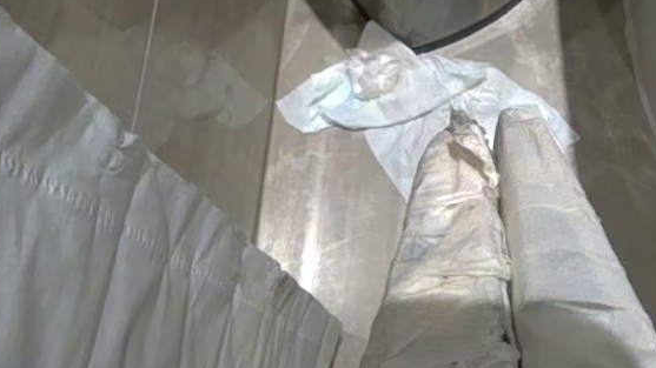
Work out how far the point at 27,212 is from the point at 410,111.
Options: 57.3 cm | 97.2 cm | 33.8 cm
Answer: 57.3 cm
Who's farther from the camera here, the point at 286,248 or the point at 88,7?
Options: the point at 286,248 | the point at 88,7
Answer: the point at 286,248
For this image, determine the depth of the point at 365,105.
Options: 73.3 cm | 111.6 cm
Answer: 73.3 cm
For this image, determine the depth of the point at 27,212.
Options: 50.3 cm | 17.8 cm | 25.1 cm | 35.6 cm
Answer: 17.8 cm
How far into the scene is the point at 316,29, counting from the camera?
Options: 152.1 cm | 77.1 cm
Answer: 77.1 cm
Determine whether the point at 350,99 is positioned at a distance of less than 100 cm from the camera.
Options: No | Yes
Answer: Yes
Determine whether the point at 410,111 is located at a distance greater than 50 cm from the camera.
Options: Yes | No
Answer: Yes
